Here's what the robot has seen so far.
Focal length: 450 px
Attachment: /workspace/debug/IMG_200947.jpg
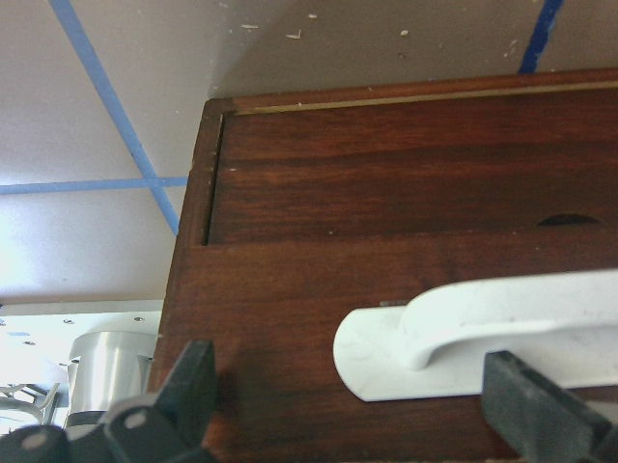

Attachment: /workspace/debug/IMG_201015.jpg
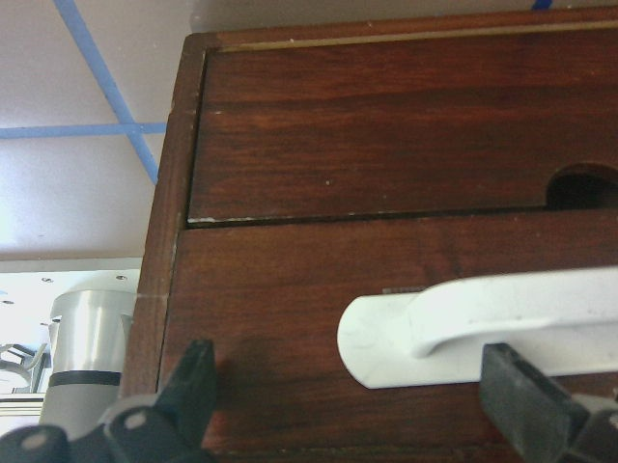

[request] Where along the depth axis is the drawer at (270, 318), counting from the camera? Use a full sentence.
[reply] The camera is separated from the drawer at (270, 318) by 156 mm.
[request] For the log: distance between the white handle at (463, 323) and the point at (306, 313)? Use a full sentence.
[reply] The 3D distance between the white handle at (463, 323) and the point at (306, 313) comes to 53 mm.
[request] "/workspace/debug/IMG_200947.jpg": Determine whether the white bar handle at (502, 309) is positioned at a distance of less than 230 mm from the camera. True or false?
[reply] true
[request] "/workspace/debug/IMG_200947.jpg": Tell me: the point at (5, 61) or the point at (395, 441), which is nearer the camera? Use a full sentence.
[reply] Between the point at (395, 441) and the point at (5, 61), the nearer to the camera turns out to be the point at (395, 441).
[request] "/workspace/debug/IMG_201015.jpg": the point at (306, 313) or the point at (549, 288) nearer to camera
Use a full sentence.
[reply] Of the point at (306, 313) and the point at (549, 288), the lower depth value goes to the point at (549, 288).
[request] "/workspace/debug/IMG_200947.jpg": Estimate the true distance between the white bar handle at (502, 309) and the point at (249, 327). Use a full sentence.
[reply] The vector from the white bar handle at (502, 309) to the point at (249, 327) has a length of 86 mm.
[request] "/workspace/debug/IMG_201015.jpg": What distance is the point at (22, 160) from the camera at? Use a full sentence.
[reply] The point at (22, 160) lies at roughly 324 mm from the camera.
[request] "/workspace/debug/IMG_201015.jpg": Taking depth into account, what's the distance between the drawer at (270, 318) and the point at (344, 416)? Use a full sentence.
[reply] distance from the drawer at (270, 318) to the point at (344, 416) is roughly 40 mm
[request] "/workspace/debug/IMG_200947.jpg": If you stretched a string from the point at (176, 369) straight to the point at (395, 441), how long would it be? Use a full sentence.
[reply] Between the point at (176, 369) and the point at (395, 441), the distance is 69 mm.
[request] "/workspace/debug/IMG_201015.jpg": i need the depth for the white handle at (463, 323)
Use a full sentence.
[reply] The distance from the camera to the white handle at (463, 323) is 129 mm.
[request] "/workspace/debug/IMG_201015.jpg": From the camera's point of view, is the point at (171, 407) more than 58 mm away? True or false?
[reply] true
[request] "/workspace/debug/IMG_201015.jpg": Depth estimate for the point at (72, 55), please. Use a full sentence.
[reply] From the look of it, the point at (72, 55) is 247 mm from the camera.
